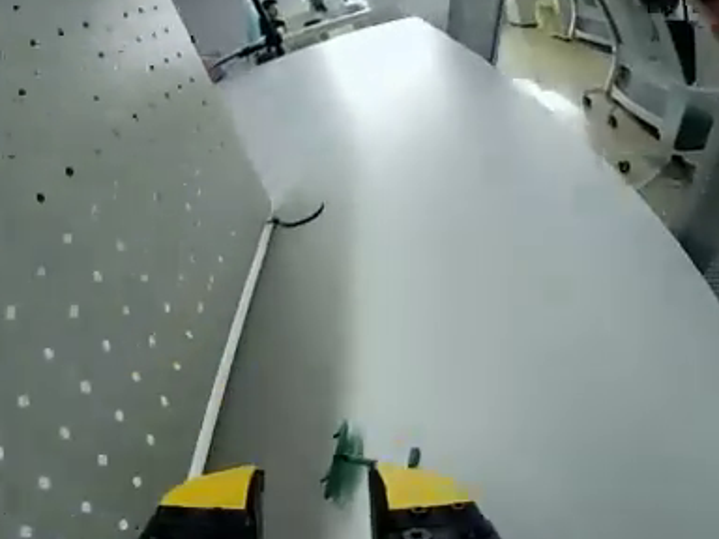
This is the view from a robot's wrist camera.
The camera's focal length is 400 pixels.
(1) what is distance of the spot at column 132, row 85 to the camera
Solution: 214 mm
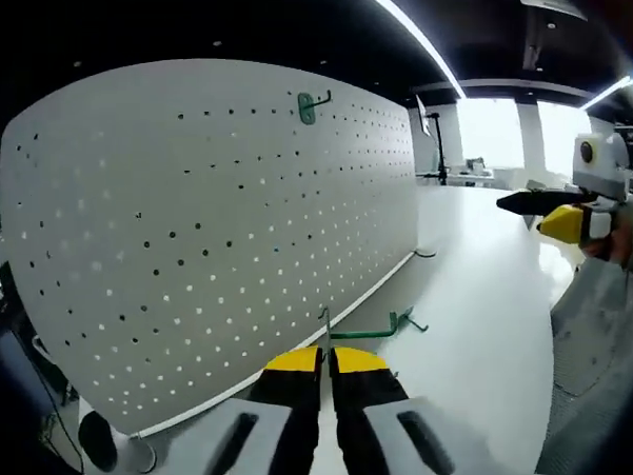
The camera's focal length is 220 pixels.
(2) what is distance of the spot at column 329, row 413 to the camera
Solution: 184 mm
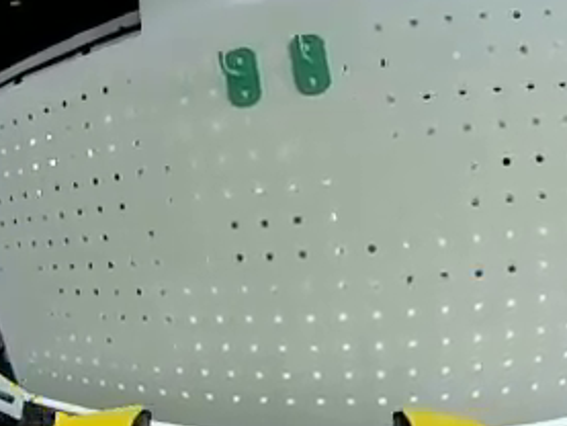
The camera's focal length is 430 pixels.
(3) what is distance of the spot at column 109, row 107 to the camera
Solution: 344 mm
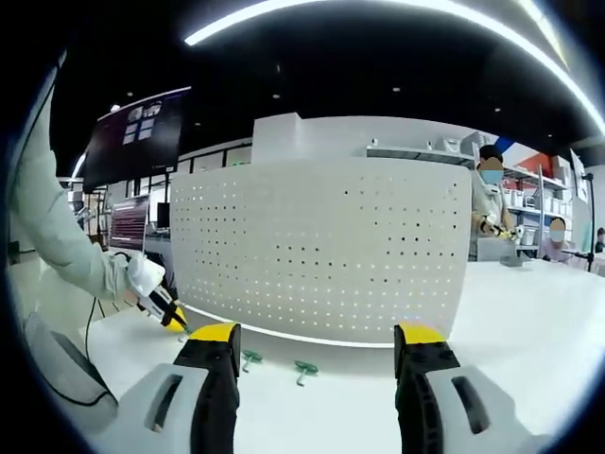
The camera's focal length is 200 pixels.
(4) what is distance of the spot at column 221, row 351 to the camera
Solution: 75 mm
